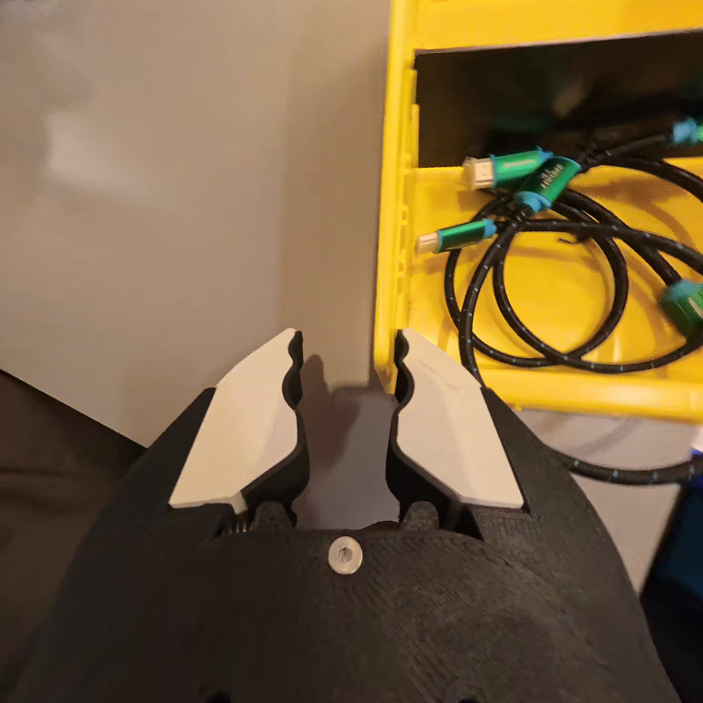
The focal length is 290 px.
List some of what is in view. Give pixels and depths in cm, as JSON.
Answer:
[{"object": "yellow bin", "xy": [395, 190], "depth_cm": 12.6}]

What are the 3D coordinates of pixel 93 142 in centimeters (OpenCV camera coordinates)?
(-22.1, -17.9, 25.3)

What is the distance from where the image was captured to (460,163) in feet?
0.65

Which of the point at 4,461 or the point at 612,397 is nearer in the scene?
the point at 612,397

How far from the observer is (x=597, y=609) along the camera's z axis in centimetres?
4.7

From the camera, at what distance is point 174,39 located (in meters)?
0.25

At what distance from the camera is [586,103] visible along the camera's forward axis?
154mm

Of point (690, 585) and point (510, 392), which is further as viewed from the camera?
point (690, 585)

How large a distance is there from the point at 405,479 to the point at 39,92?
1.445ft

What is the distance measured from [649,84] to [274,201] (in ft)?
0.72

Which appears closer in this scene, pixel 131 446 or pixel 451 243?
pixel 451 243

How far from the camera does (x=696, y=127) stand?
0.15 metres

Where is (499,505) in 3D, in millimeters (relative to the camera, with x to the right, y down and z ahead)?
(31, 32, 61)

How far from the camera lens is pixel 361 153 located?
8.52 inches

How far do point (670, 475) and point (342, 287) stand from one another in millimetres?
196

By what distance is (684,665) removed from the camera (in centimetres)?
28.6

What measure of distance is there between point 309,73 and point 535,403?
28.3cm

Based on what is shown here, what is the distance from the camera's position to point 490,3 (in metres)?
0.20
